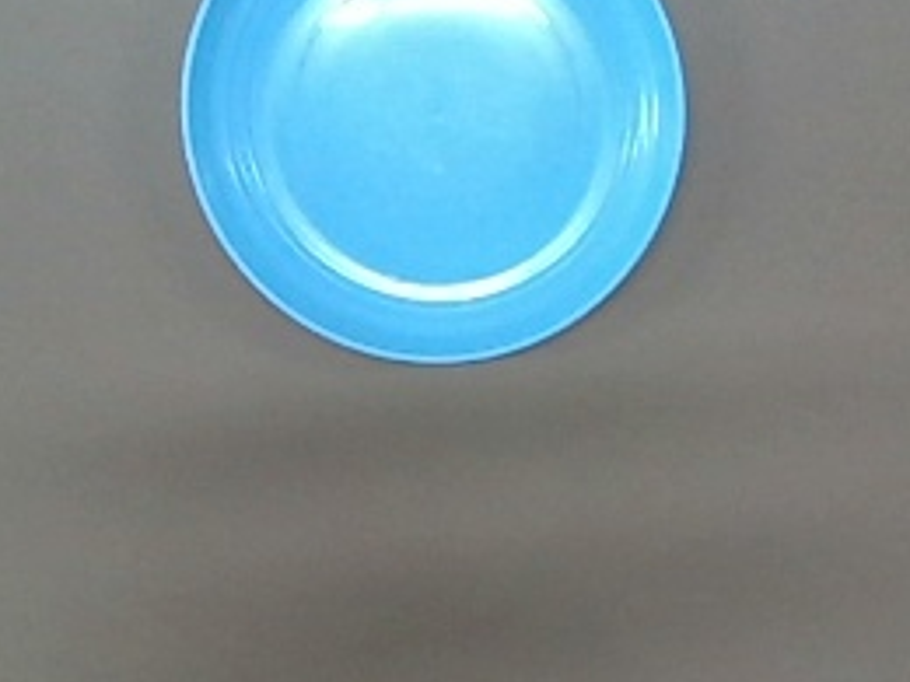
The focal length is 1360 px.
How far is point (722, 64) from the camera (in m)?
0.558
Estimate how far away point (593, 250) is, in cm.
55.4
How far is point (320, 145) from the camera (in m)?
0.547
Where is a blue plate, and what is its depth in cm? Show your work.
Pixel: (435, 99)
Edges: (183, 110), (684, 110)
Apparent size = 684 − 183 = 501 px
Physical size ≈ 19.6 cm
Distance = focal length × physical size / apparent size = 1360 × 19.6 / 501 = 53.2 cm
